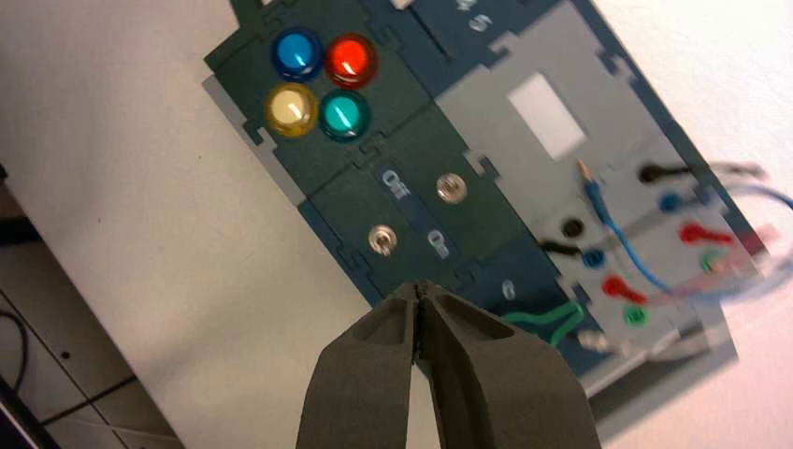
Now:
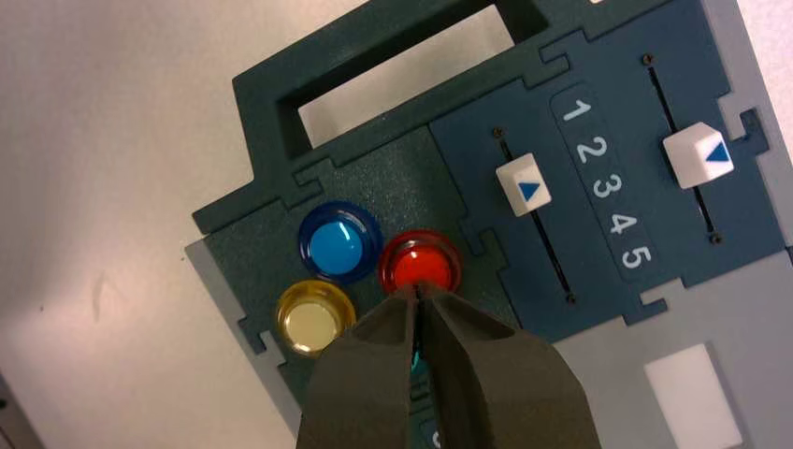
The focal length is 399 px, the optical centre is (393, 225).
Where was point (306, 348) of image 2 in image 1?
[287, 121]
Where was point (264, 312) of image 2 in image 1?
[257, 113]
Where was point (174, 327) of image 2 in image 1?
[200, 213]
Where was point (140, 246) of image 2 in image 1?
[168, 154]
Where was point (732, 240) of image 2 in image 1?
out of view
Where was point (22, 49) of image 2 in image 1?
[72, 28]
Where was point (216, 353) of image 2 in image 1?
[234, 226]
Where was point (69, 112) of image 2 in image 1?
[107, 65]
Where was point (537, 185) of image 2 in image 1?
out of view
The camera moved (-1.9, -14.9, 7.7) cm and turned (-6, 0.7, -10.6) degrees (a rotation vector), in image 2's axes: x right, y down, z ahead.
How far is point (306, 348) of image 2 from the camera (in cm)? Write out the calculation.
Match in image 1: (287, 121)
Lens distortion: small
With the camera's turn undone = (287, 121) rotated by (6, -0.7, 10.6) degrees = (304, 56)
Shift in y = 56 − 348 = -292 px
Pixels from centre = 56 − 225 = -169 px
Depth = (focal length × move down − pixels from centre × move ahead) ÷ shift = (399 × (-14.9) − (-169) × 7.7) ÷ (-292) = (-5945.1 − (-1301.3)) ÷ (-292) = -4643.8 ÷ (-292) = 15.9 cm
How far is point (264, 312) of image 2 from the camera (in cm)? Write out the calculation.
Match in image 1: (257, 113)
Lens distortion: small
With the camera's turn undone = (257, 113) rotated by (6, -0.7, 10.6) degrees = (274, 41)
Shift in y = 41 − 312 = -271 px
Pixels from centre = 41 − 225 = -184 px
Depth = (focal length × move down − pixels from centre × move ahead) ÷ shift = (399 × (-14.9) − (-184) × 7.7) ÷ (-271) = (-5945.1 − (-1416.8)) ÷ (-271) = -4528.3 ÷ (-271) = 16.7 cm
